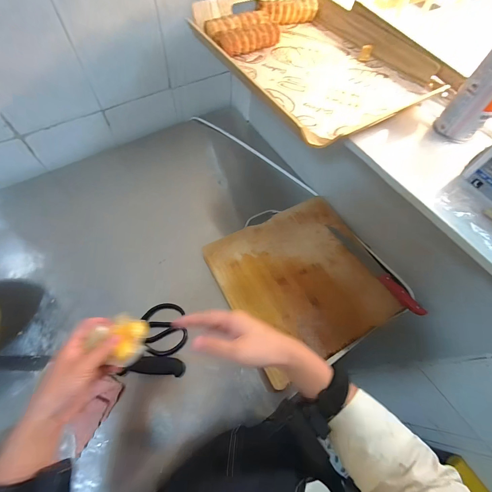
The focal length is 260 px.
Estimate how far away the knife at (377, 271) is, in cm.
61.9
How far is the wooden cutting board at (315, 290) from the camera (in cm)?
60.6
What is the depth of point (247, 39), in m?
0.490
